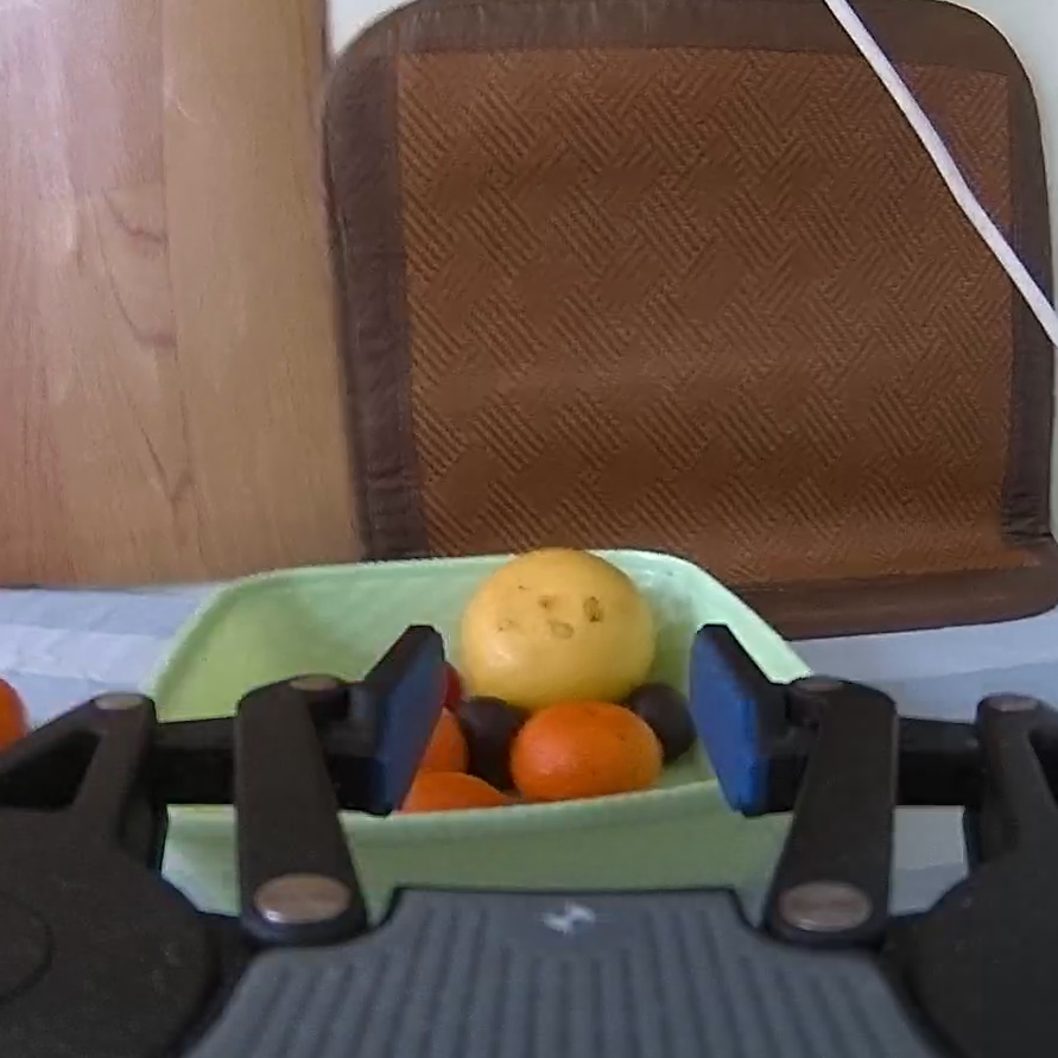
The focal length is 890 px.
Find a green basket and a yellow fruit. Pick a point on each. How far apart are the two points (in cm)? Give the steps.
Green basket: at (672, 834), depth: about 16.1 cm
Yellow fruit: at (559, 625), depth: about 27.0 cm
Offset across the image: about 3.0 cm
Depth offset = 27.0 - 16.1 = 10.9 cm
Distance = sqrt(offset across the image^2 + depth offset^2) = sqrt(3.0^2 + 10.9^2) = 11.3 cm
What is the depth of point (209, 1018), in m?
0.044
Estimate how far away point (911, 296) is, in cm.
43.2
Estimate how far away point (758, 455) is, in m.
0.445
